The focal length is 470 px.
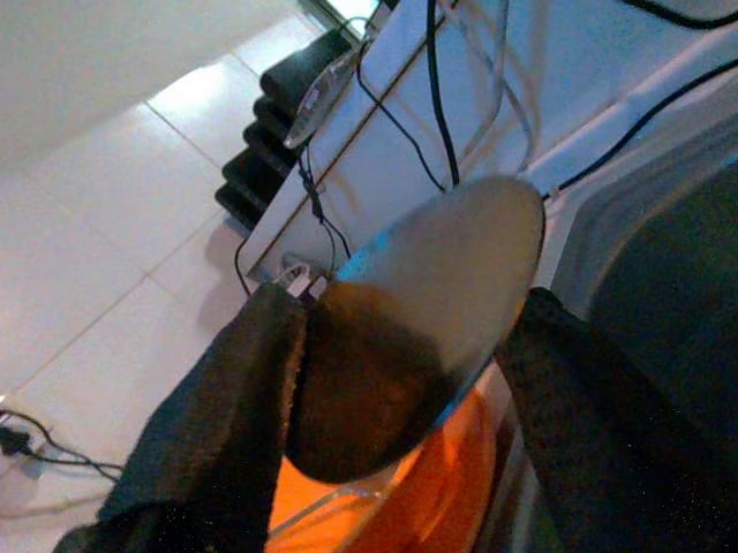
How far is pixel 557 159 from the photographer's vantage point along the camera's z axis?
429 mm

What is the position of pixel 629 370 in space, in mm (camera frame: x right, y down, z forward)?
(41, 16, 72)

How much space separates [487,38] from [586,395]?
407 millimetres

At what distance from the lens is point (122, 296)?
0.825 metres

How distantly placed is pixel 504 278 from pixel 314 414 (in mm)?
45

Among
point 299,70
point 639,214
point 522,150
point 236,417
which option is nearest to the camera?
point 236,417

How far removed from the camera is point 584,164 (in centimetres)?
41.1

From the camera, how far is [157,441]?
6.1cm

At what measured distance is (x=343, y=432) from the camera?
82mm

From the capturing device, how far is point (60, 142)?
0.853m

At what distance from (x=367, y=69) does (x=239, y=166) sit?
1.214 feet

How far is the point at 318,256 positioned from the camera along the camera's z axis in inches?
30.22

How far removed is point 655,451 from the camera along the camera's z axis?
6.1 cm

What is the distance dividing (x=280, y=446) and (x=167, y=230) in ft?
2.978

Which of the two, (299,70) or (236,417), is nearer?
(236,417)

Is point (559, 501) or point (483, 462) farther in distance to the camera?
point (483, 462)

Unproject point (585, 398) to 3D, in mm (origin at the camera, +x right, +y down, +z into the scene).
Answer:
(33, 19, 69)

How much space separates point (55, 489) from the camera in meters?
0.709

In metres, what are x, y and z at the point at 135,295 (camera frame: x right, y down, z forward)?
(-0.428, 0.045, 0.835)

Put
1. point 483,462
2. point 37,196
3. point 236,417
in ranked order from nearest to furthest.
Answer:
point 236,417, point 483,462, point 37,196

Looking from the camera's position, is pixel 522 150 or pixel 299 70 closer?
pixel 522 150

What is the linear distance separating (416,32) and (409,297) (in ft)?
1.227

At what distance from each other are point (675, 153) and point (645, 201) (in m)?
0.038
